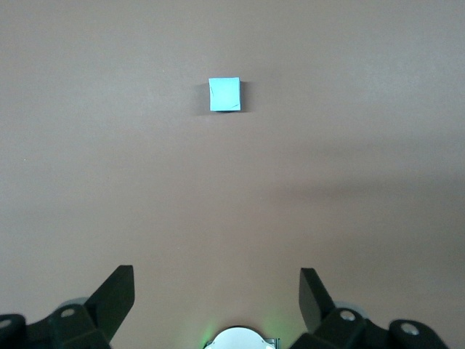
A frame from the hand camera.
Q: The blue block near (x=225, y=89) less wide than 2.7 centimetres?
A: no
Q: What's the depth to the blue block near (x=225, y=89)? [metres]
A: 0.544 metres
